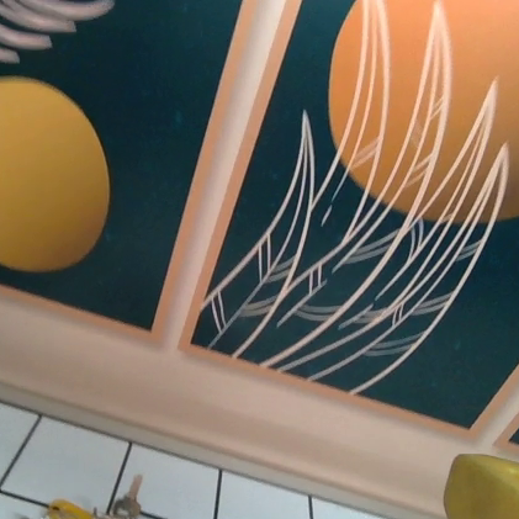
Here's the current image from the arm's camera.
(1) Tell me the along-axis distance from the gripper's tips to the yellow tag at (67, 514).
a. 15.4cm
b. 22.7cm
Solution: b.
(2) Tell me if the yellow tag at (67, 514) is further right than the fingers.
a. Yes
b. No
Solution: b.
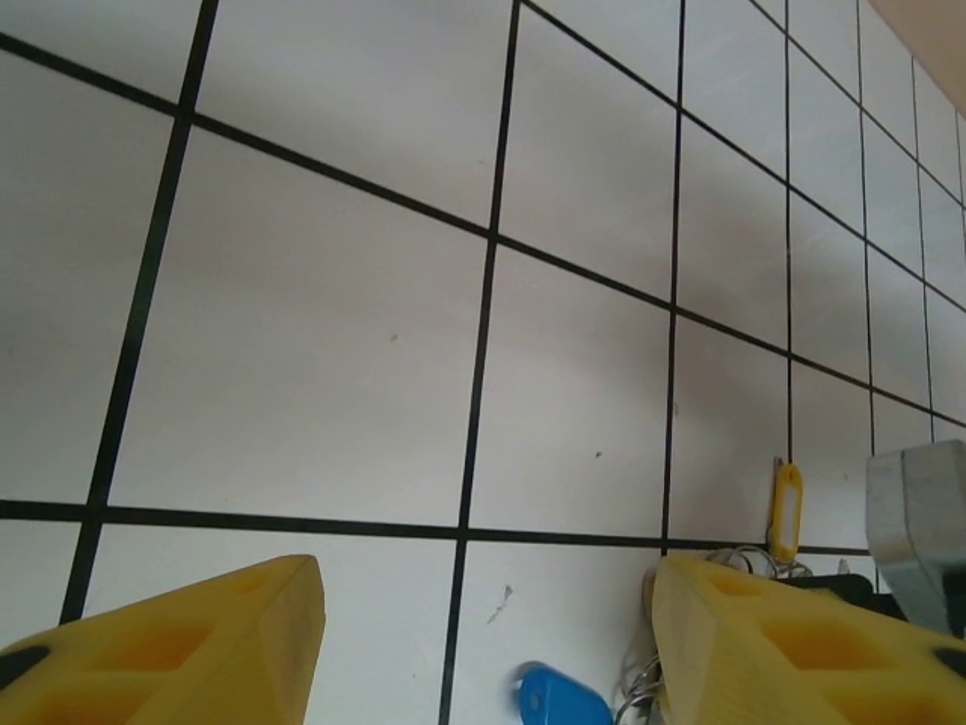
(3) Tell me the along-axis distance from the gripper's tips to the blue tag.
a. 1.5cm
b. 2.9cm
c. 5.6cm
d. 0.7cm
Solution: c.
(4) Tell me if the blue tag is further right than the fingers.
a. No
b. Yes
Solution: b.
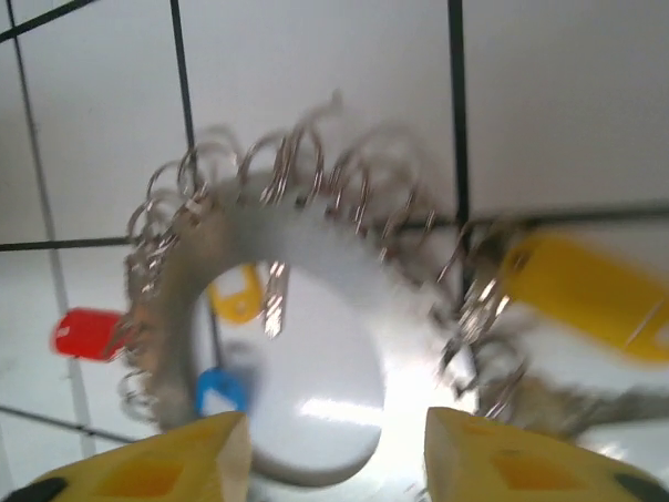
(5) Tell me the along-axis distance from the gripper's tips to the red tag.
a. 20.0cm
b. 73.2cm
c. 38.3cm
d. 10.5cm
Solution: d.
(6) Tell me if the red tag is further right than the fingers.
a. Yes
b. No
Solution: b.
